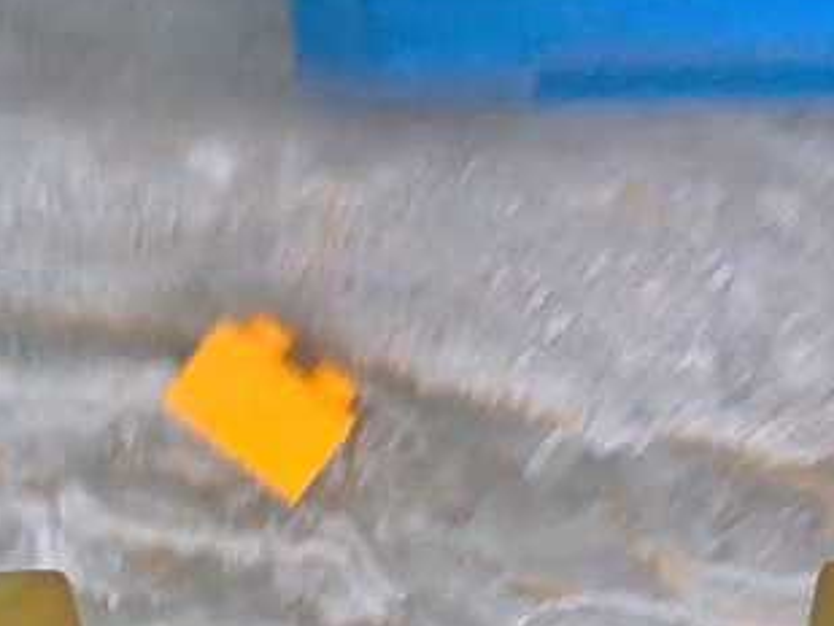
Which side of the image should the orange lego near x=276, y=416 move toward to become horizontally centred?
right

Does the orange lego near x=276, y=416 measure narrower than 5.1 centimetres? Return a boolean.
true

